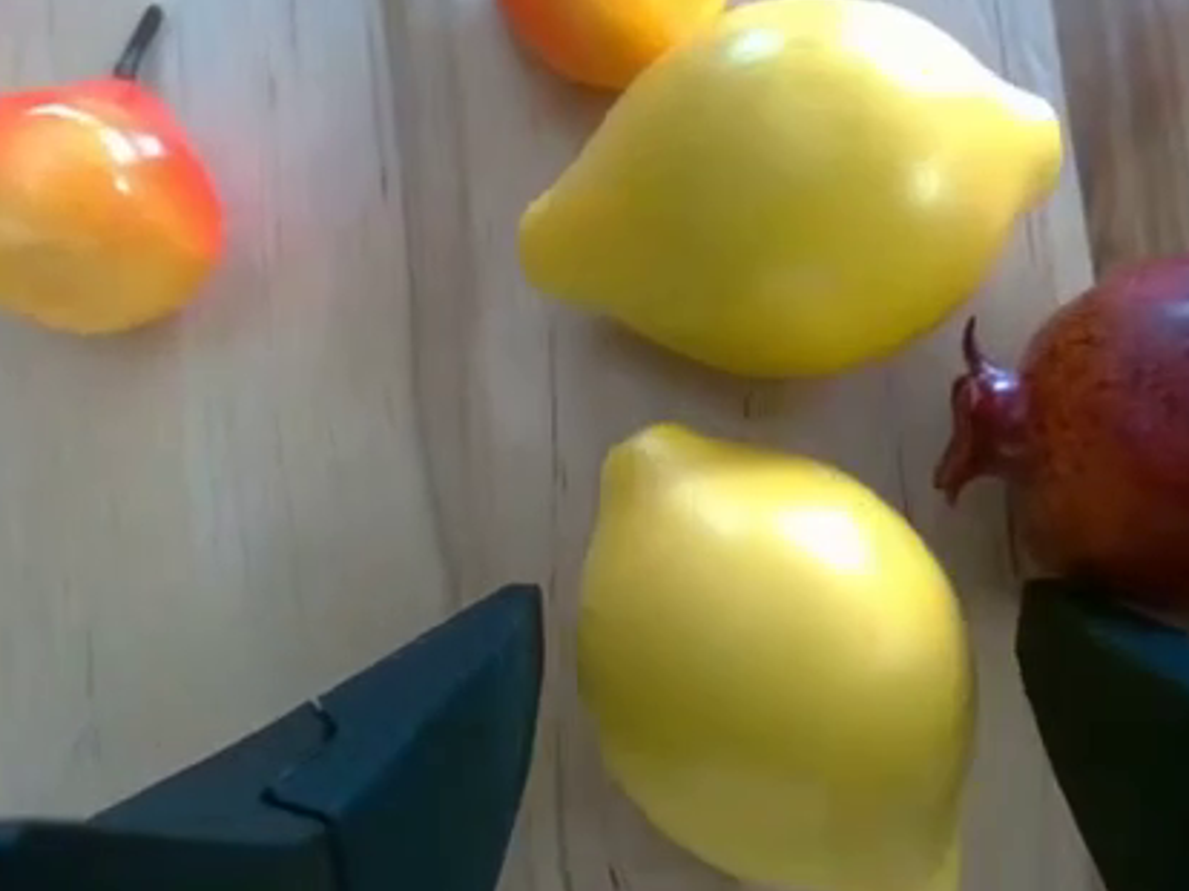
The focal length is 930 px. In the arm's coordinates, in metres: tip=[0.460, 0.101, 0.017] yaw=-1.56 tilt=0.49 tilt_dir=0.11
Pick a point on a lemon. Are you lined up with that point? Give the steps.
Lemon: at (773, 665)
Where the gripper would land: (800, 610)
Offset right in the image: about -0.003 m
Offset up in the image: about -0.005 m
Image right, in the arm's axes = (cos(yaw), sin(yaw)) = (cos(-1.56), sin(-1.56)) = (0.011, -1.000)
Image up, in the arm's axes = (-sin(yaw), cos(yaw)) = (1.000, 0.011)
Move = offset right * image right + offset up * image up = -0.003 * (0.011, -1.000) + (-0.005) * (1.000, 0.011) = (-0.005, 0.003) m
Target = tip + move = (0.460, 0.101) + (-0.005, 0.003) = (0.455, 0.104) m
Distance to move = sqrt((-0.005)^2 + 0.003^2) = 0.006 m
Lined up (within 0.02 m)? 0.006 < 0.02, so yes
